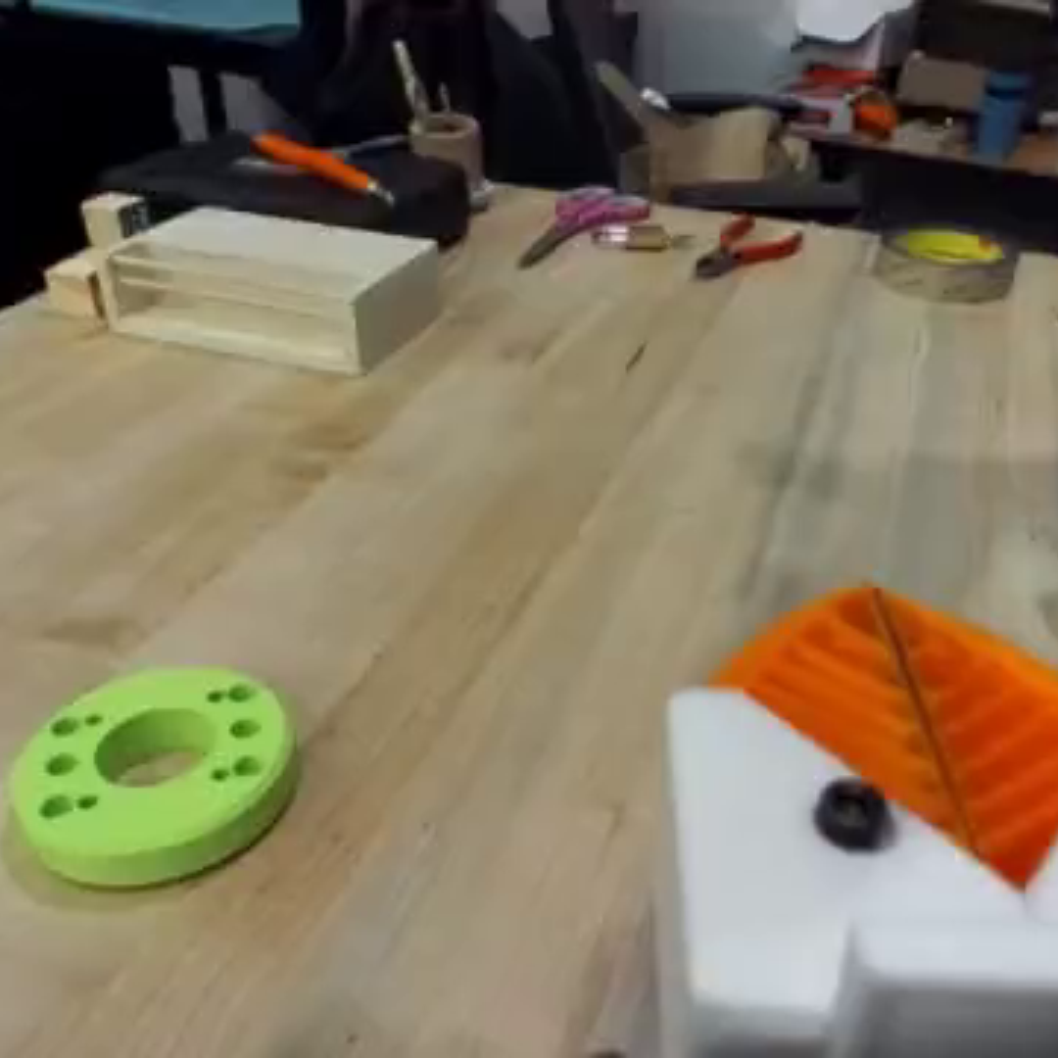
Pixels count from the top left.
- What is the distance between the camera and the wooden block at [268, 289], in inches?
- 25.7 in.
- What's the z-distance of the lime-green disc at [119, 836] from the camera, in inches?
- 12.9 in.
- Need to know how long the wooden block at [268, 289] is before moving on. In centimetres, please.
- 21.0 cm.
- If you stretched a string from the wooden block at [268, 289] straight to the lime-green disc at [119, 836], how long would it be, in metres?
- 0.411 m.
